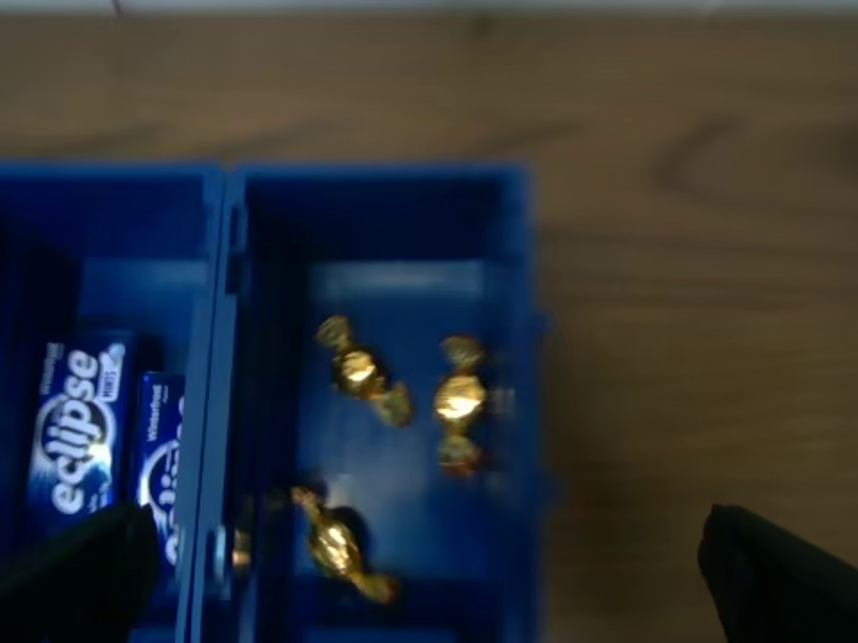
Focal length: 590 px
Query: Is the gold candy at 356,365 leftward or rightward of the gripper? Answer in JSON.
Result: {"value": "left"}
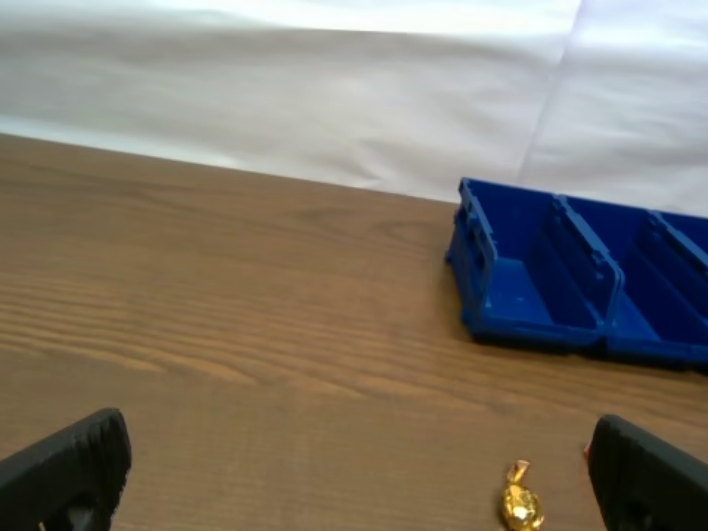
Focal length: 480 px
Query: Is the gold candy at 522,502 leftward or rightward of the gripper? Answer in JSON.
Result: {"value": "right"}
